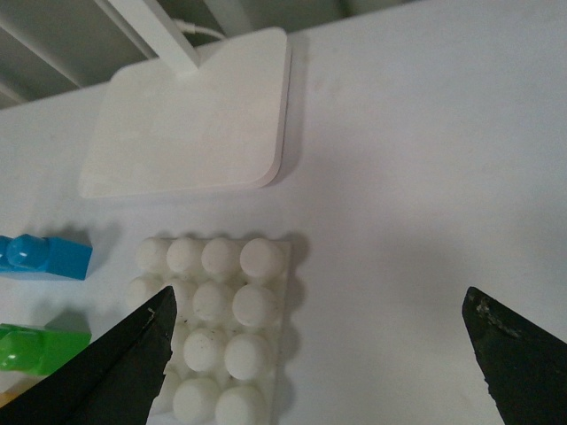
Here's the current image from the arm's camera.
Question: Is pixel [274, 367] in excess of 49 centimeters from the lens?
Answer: no

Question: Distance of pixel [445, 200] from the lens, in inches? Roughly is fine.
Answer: 9

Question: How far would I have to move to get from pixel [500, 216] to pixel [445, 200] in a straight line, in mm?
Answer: 32

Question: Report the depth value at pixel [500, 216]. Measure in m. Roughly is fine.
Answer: 0.21

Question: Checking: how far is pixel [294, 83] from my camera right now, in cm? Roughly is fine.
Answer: 31

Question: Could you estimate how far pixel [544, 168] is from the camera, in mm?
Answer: 209

